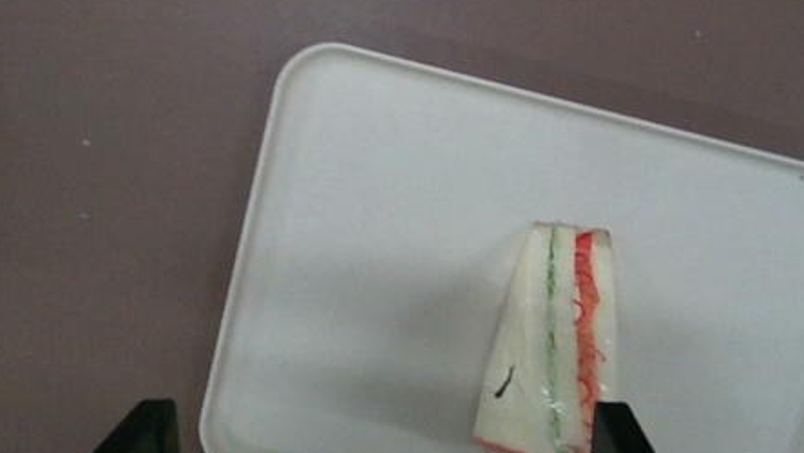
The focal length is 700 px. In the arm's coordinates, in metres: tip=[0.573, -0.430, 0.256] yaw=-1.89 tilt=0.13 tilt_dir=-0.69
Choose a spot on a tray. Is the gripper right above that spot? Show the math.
Tray: pixel (368, 267)
Where the gripper would land: (400, 252)
Error right in the picture ≈ -0.020 m
Error up in the picture ≈ -0.009 m
Picture right, in the arm's axes = (cos(yaw), sin(yaw)) = (cos(-1.89), sin(-1.89)) = (-0.314, -0.949)
Picture up, in the arm's axes = (-sin(yaw), cos(yaw)) = (0.949, -0.314)
Move = error right · picture right + error up · picture up = -0.020 · (-0.314, -0.949) + (-0.009) · (0.949, -0.314) = (-0.002, 0.022) m
Goal = tip + move = (0.573, -0.430) + (-0.002, 0.022) = (0.571, -0.408) m
Length of the move = √((-0.002)² + 0.022²) = 0.022 m
Lined up (within 0.02 m)? 0.022 ≥ 0.02, so no
